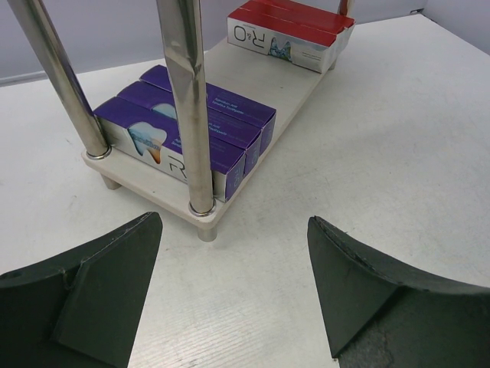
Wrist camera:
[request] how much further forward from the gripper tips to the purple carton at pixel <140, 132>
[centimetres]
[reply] 17.6 centimetres forward.
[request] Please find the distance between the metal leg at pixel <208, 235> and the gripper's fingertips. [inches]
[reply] Looks like 8.8 inches.
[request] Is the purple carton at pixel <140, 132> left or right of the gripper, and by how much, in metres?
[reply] About 0.112 metres left.
